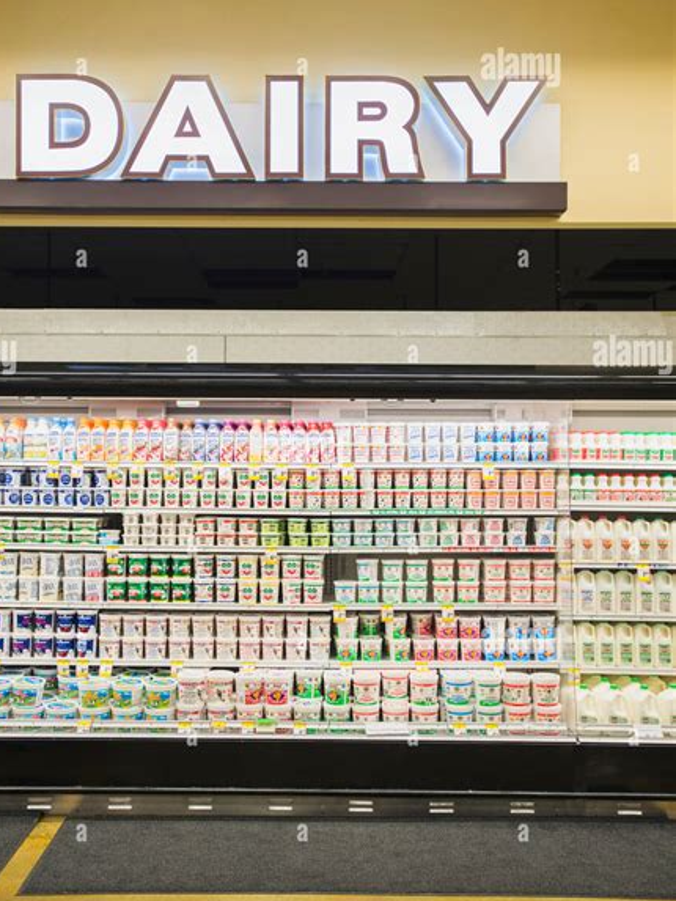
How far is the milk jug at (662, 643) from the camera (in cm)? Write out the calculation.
Edge pixels: (664, 624), (664, 669)
Physical size: about 27.7 cm
Apparent size = 669 - 624 = 45 px
Focal length: about 670 px
Depth = focal length * physical size / apparent size = 670 * 27.7 / 45 = 412.4 cm
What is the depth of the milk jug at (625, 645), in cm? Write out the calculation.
Edge pixels: (625, 623), (625, 667)
Physical size: about 27.0 cm
Apparent size = 667 - 623 = 44 px
Depth = focal length * physical size / apparent size = 670 * 27.0 / 44 = 411.1 cm
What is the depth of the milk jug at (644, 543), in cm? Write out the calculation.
Edge pixels: (642, 519), (645, 562)
Physical size: about 26.7 cm
Apparent size = sqrt((645 - 642)^2 + (562 - 519)^2) = 43 px
Depth = focal length * physical size / apparent size = 670 * 26.7 / 43 = 416.0 cm
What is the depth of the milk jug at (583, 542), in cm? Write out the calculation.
Edge pixels: (583, 517), (585, 561)
Physical size: about 27.0 cm
Apparent size = sqrt((585 - 583)^2 + (561 - 517)^2) = 44 px
Depth = focal length * physical size / apparent size = 670 * 27.0 / 44 = 411.1 cm
